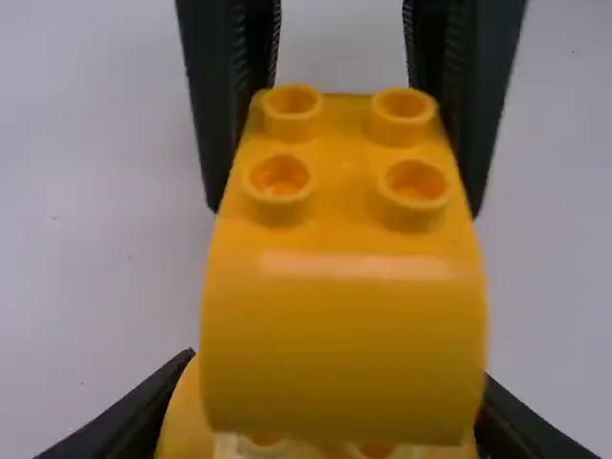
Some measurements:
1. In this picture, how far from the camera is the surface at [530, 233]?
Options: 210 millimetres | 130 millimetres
130 millimetres
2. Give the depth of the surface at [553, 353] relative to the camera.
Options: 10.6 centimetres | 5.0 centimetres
10.6 centimetres
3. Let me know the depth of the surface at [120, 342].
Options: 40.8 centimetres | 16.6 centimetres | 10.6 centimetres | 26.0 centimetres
10.6 centimetres
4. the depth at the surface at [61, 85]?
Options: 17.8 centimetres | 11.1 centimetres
17.8 centimetres
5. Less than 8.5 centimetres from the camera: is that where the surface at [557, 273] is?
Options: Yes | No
No
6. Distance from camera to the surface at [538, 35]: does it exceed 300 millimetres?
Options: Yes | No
No
